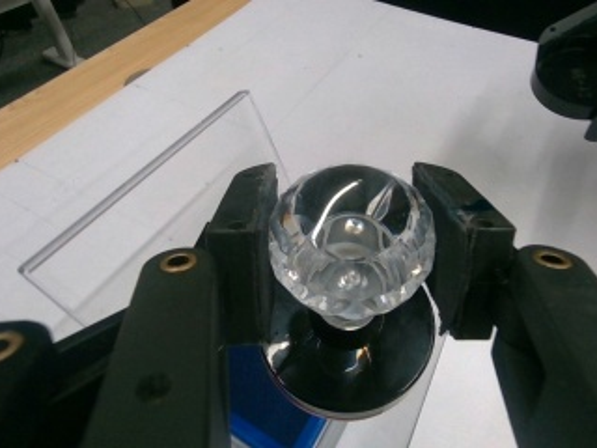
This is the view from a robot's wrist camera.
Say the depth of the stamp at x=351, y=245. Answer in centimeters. 8.6 centimetres.
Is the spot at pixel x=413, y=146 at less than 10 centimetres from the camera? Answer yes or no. no
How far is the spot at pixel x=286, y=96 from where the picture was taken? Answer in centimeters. Close to 37.4 centimetres.
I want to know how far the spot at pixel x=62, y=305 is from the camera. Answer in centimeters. I'd say 17.3 centimetres.
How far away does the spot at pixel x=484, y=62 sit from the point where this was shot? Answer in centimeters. 40.7 centimetres or so.
